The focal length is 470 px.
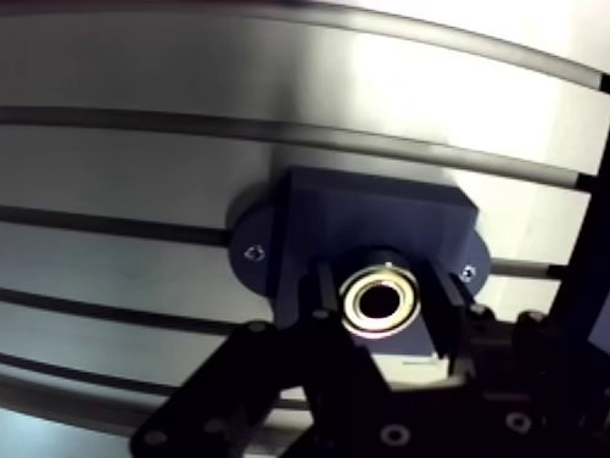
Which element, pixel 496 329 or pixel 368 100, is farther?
pixel 368 100

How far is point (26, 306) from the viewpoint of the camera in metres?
0.22

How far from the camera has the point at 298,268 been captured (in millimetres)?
184

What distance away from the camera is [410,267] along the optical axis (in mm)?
177

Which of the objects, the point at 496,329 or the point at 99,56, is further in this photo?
the point at 99,56

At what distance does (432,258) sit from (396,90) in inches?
2.72

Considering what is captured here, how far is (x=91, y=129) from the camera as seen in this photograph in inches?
7.15

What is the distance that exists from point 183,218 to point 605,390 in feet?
0.57

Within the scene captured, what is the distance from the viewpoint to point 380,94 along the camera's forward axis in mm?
180

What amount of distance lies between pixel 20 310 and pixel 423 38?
9.55 inches

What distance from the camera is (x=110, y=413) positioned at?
9.78 inches

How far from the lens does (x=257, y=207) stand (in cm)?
19.4

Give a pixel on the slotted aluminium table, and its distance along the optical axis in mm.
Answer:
(88, 157), 187 mm

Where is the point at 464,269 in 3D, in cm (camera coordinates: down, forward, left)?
(1.9, 20.5, -7.3)

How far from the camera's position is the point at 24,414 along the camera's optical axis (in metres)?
0.24

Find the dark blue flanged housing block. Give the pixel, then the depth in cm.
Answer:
(375, 225), 17.7 cm

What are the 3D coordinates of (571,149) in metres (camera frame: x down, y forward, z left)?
(-0.037, 0.190, -0.124)

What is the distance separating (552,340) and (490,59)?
0.12 metres

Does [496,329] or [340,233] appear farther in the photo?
[340,233]
